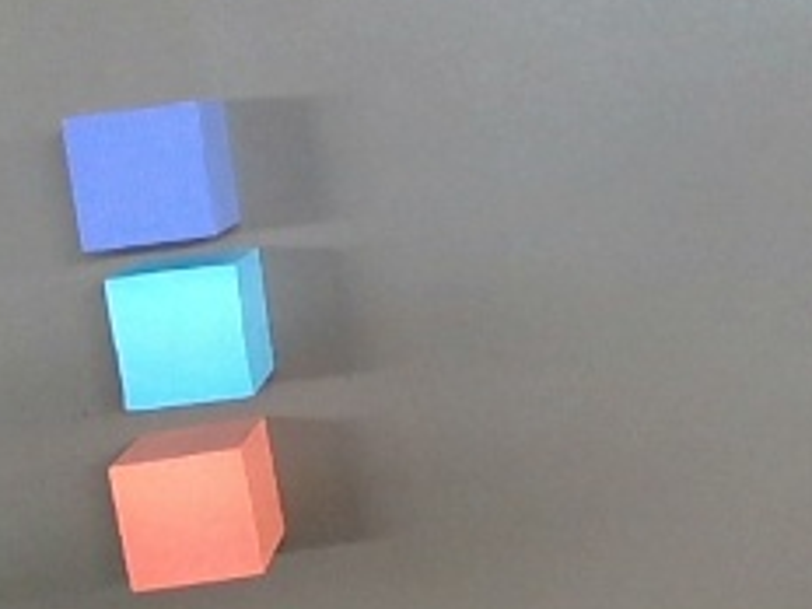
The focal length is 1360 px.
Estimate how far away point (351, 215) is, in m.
0.66
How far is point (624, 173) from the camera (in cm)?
65.8
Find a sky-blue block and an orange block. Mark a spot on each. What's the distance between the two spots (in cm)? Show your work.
Sky-blue block: at (194, 341), depth ≈ 61.1 cm
Orange block: at (194, 488), depth ≈ 61.4 cm
Gap across the image ≈ 6.7 cm
Depth gap = 61.4 - 61.1 = 0.3 cm
Straight-line distance = √(gap across the image² + depth gap²) = √(6.7² + 0.3²) = 6.7 cm
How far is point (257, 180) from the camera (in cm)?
65.7
